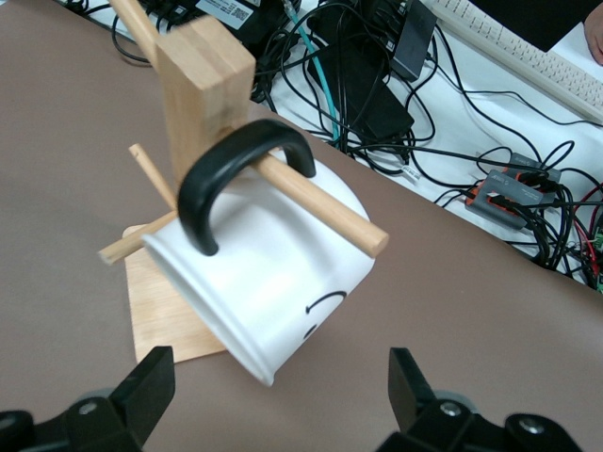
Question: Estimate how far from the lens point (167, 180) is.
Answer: 46.3 centimeters

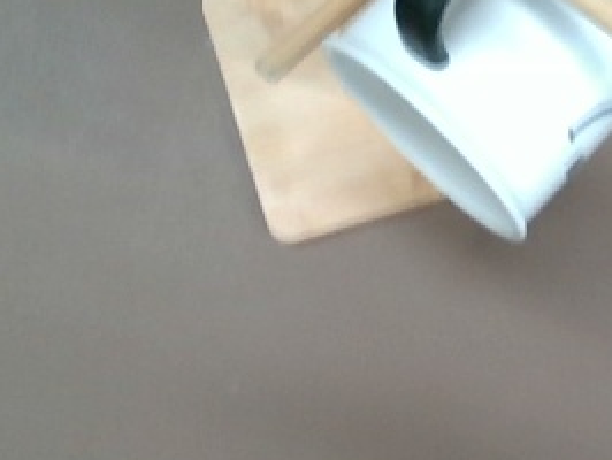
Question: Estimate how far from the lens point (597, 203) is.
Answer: 55.1 centimeters

